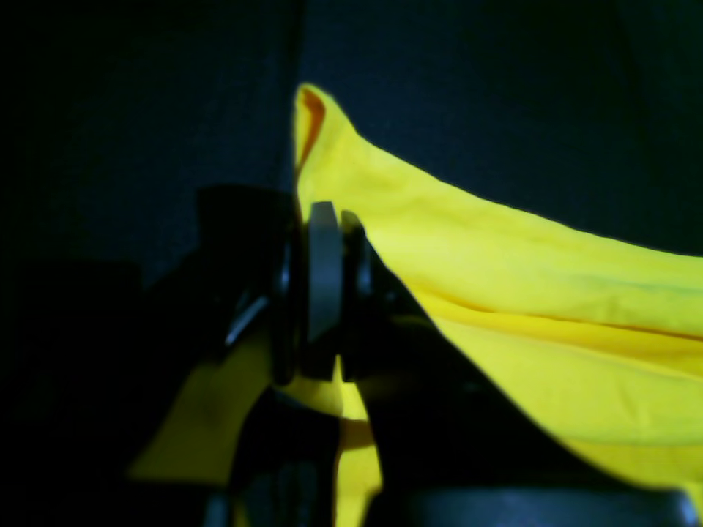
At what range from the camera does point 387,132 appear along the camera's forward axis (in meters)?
0.245

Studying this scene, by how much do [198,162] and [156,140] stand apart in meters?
0.025

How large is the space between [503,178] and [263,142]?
0.483 feet

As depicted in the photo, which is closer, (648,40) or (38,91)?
(38,91)

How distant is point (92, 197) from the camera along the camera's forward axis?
0.180m

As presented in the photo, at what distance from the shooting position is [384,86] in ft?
0.853

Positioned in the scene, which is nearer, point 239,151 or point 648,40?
point 239,151

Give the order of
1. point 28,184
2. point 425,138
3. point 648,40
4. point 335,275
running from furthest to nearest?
point 648,40 > point 425,138 > point 28,184 > point 335,275

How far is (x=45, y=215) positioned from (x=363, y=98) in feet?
0.614

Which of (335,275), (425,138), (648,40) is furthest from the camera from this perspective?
(648,40)

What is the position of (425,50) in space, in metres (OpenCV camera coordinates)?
(0.051, -0.149, 0.285)

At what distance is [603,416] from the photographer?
197mm

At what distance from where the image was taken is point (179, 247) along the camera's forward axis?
0.599ft

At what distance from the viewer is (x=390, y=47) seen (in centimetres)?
27.6

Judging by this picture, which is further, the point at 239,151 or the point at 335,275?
the point at 239,151

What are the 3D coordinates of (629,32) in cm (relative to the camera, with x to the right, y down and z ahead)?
(23.7, -19.9, 36.3)

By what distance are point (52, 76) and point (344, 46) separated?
0.174 meters

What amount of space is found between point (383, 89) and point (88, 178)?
0.180 m

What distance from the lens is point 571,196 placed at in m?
0.264

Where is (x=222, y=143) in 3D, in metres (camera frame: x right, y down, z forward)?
(-0.071, -0.066, 0.211)

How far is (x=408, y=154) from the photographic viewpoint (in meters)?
0.243

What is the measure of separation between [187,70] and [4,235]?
0.428ft

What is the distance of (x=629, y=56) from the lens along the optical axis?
13.68 inches
